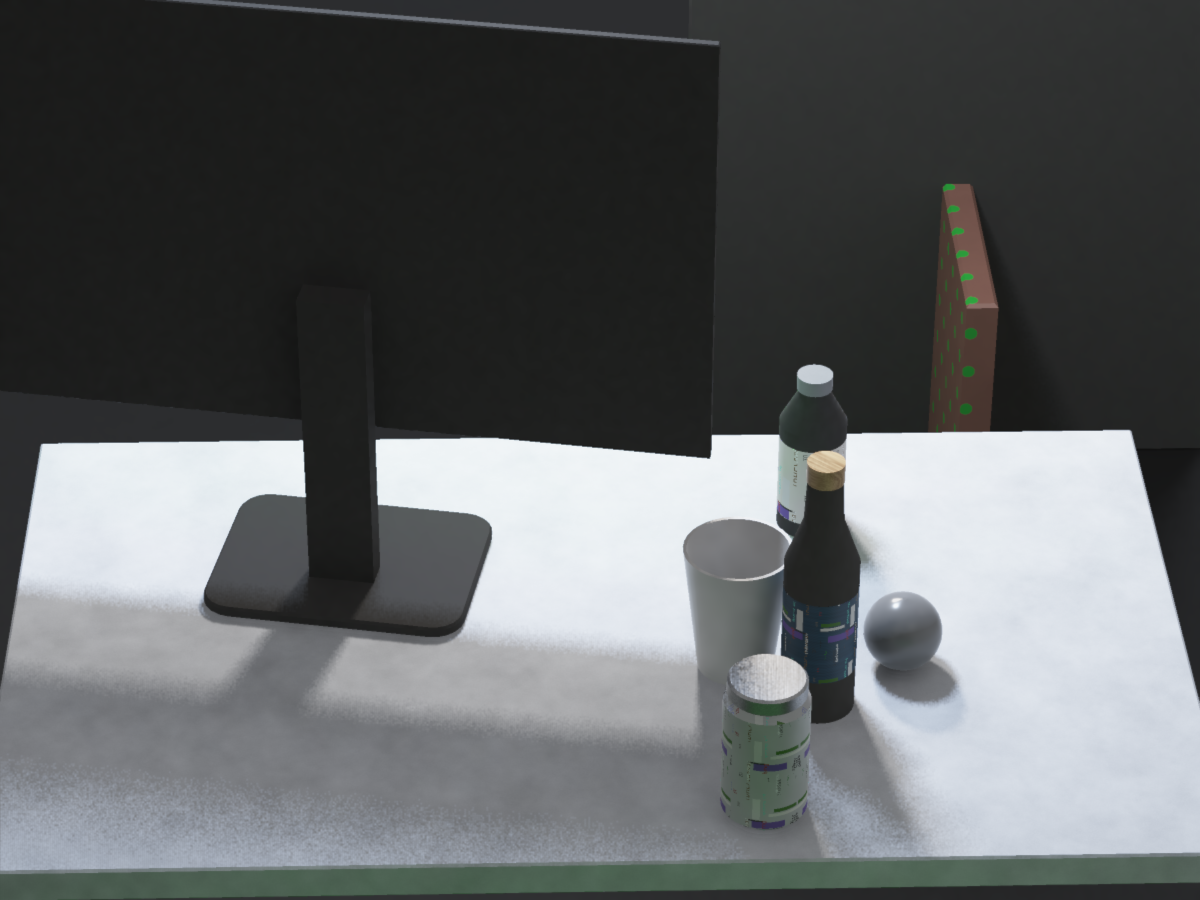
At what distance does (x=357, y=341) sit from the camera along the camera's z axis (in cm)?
310.8

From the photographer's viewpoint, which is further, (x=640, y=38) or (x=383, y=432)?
(x=383, y=432)

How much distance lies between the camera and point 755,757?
9.659ft

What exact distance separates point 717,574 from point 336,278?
1.278ft

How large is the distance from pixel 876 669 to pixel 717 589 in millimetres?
169

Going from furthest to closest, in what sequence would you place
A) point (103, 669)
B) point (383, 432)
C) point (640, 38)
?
point (383, 432) > point (103, 669) > point (640, 38)

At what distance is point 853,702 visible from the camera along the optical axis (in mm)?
3117

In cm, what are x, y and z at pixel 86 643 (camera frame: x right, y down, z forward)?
(-41.9, 15.8, 318.6)

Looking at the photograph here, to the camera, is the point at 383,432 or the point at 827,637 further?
the point at 383,432

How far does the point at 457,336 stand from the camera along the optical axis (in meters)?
3.122

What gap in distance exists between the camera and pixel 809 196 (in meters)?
4.625

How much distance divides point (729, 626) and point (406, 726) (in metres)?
0.268

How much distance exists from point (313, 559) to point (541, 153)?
0.434 m

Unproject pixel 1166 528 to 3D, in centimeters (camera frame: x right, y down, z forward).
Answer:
(68.3, 9.5, 470.3)

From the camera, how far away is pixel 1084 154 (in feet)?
15.103

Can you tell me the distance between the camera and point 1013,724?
3.100 meters

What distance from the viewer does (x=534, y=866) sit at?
116.40 inches

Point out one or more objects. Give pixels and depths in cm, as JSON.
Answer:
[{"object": "cup", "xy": [734, 590], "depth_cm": 307.3}, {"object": "bottle", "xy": [823, 592], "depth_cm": 302.8}]
